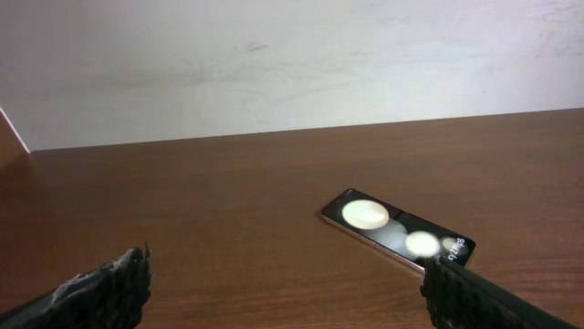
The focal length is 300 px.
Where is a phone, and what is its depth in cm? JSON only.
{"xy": [392, 229], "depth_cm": 34.2}
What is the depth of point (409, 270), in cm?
29.8
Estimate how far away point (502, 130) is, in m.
0.557
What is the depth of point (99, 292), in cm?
7.6
